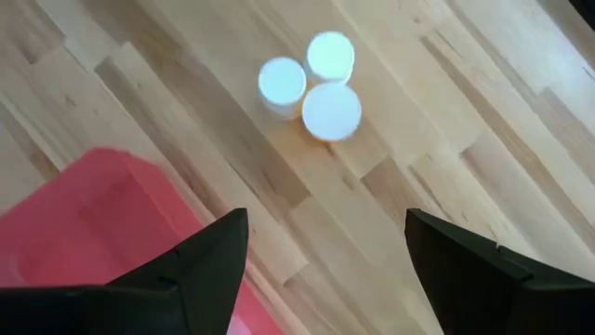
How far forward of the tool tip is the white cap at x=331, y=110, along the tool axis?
approximately 133 millimeters
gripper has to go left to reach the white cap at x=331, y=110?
no
